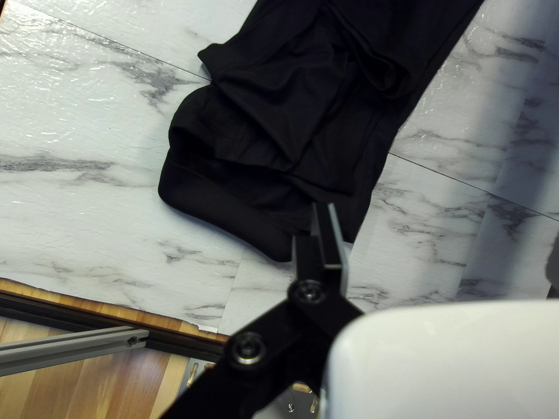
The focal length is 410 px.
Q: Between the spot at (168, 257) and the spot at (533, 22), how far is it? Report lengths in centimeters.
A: Estimated: 56.8 cm.
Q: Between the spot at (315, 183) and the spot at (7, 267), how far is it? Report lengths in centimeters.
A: Estimated: 33.7 cm.
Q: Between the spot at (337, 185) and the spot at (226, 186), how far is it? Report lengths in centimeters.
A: Estimated: 12.8 cm.
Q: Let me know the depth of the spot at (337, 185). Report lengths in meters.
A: I'd estimate 0.477 m.
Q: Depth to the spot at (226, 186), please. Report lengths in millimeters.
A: It's about 456 mm away.
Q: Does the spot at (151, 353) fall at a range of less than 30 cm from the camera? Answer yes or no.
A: No
